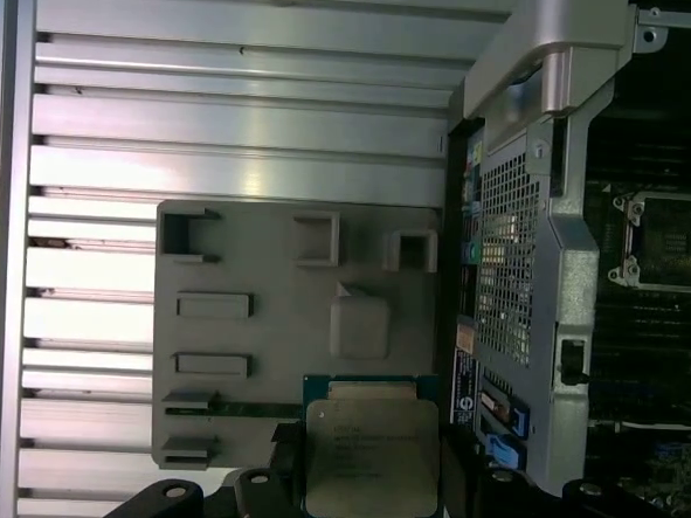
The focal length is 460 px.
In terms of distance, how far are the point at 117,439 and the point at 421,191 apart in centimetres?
30.9

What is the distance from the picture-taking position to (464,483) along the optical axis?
0.113m

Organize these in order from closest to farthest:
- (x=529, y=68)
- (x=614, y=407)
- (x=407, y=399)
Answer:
(x=407, y=399), (x=529, y=68), (x=614, y=407)

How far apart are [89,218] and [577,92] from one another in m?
0.341

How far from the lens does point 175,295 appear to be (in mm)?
343

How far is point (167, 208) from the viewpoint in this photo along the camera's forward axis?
316 millimetres

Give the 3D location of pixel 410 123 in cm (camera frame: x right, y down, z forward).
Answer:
(5.1, -10.6, 36.4)

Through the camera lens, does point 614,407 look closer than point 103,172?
Yes

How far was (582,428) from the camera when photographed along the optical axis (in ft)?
0.655

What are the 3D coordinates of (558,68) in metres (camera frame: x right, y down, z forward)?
(0.095, -0.085, 0.206)

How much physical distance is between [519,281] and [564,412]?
0.230 ft

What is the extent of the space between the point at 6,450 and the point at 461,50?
0.473 m

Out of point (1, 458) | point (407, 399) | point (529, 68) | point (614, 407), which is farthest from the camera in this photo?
point (1, 458)

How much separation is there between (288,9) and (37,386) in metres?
0.353

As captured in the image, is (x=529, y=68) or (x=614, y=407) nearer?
(x=529, y=68)

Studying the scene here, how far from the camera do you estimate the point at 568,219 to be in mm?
212

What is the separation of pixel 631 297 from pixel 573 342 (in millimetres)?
197

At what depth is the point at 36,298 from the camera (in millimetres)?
355

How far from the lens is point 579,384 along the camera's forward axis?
20.1cm

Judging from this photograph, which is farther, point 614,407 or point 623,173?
point 623,173

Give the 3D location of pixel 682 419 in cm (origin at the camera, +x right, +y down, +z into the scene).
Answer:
(21.4, 10.2, 29.0)

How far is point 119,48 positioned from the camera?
355mm

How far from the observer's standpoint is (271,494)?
0.319 feet
